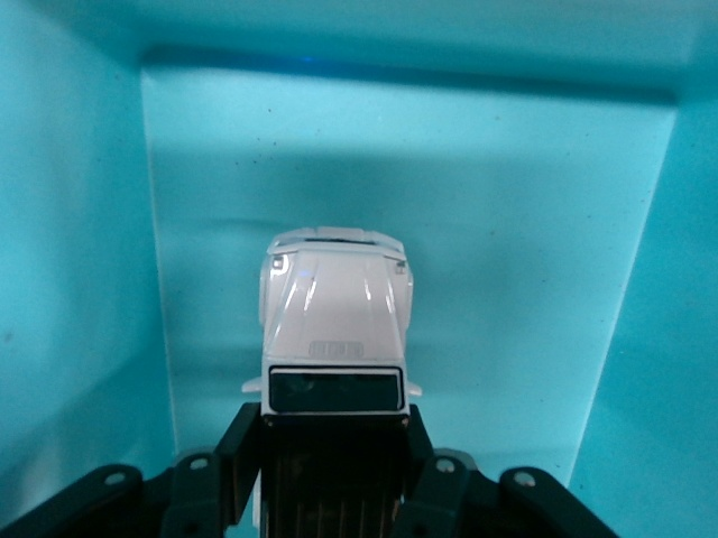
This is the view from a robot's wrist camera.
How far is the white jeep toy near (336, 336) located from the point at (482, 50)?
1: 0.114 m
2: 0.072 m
1: 0.114 m

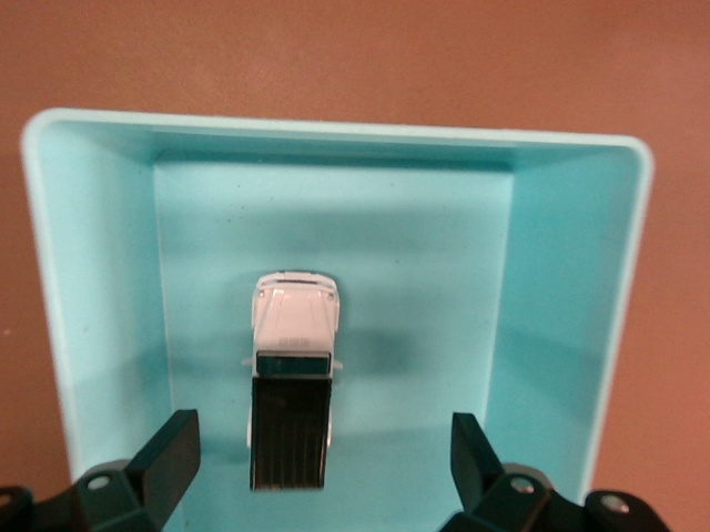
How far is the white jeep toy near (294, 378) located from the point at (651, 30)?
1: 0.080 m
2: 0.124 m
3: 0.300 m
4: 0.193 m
3: 0.300 m

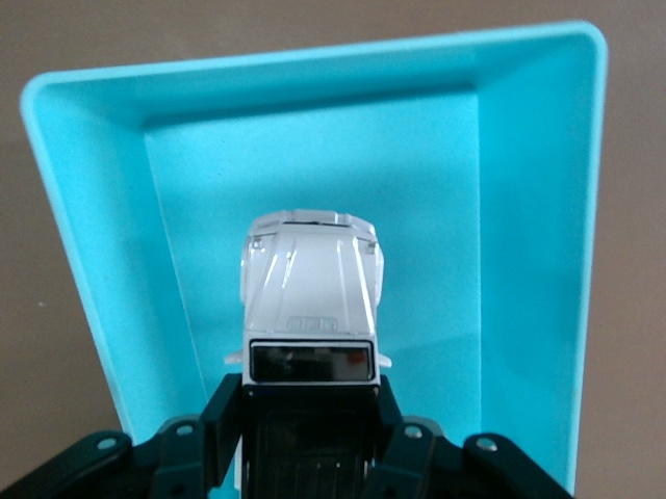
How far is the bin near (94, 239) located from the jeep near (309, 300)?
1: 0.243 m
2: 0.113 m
2: 0.113 m

